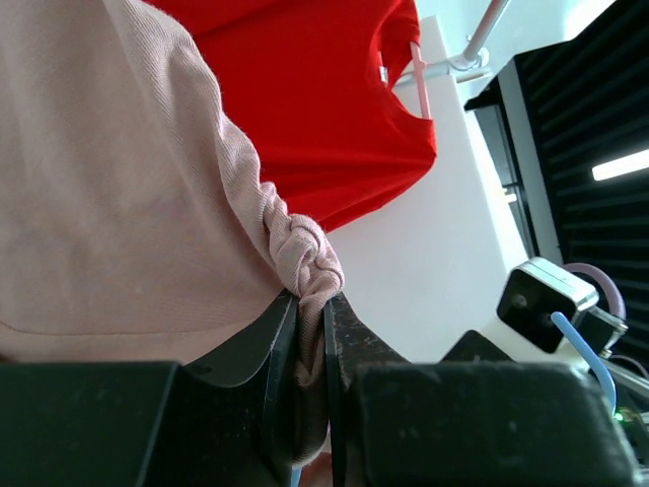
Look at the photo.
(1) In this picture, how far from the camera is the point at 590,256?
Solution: 341.1 centimeters.
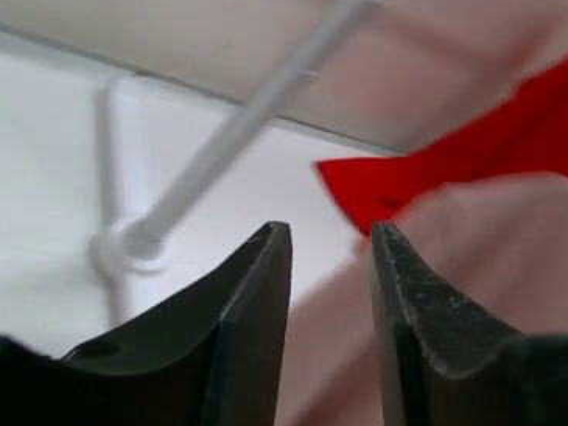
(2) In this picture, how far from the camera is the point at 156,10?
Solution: 61.9 centimeters.
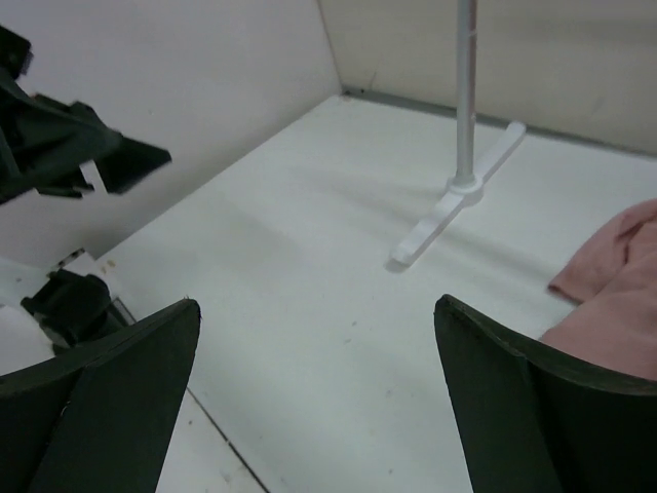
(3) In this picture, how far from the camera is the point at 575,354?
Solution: 39.8 centimeters.
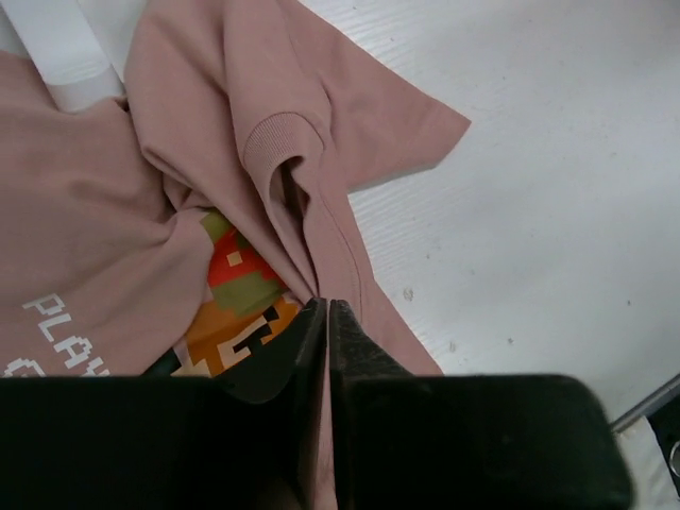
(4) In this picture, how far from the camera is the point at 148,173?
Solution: 18.7 centimeters.
